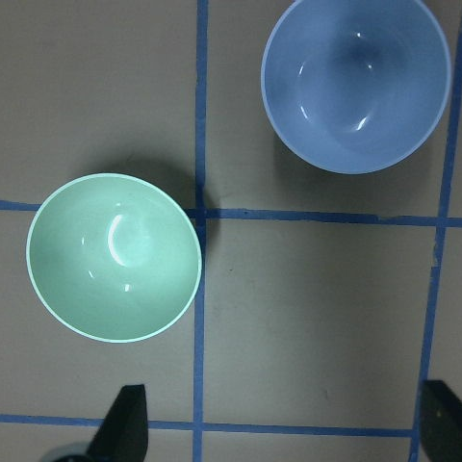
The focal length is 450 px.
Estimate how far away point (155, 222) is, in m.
0.438
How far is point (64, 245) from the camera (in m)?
0.415
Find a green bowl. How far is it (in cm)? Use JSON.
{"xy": [115, 257], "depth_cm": 44.7}
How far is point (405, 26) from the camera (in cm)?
36.5
